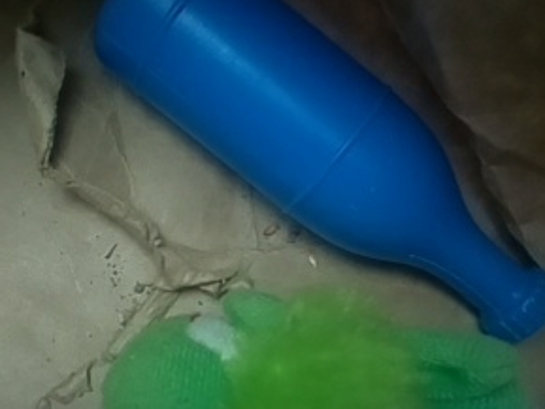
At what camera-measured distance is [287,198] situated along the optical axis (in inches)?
5.60

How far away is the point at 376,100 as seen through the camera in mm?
138

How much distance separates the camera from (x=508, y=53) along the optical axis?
12.8 cm

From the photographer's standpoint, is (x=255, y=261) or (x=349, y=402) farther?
(x=255, y=261)

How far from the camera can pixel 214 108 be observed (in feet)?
0.45

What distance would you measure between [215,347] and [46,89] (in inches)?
2.71

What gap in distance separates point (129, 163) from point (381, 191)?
61 mm

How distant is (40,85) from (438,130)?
90 millimetres

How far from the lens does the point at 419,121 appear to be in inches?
5.67

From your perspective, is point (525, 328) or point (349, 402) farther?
point (525, 328)

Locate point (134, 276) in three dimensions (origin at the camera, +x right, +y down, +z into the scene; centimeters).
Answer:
(-3.3, 1.7, 14.9)

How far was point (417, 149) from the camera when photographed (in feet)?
0.46

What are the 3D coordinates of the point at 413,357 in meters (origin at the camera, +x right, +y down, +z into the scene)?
(0.026, 0.028, 0.114)

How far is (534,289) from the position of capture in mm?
153

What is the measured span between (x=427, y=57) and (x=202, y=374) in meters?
0.08

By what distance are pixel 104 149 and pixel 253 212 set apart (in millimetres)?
40

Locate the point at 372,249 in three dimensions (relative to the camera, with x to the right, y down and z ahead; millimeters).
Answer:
(23, 10, 145)

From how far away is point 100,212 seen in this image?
0.15m

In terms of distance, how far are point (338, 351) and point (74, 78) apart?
0.306ft

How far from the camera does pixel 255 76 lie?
134 mm

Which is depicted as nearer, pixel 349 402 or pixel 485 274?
pixel 349 402
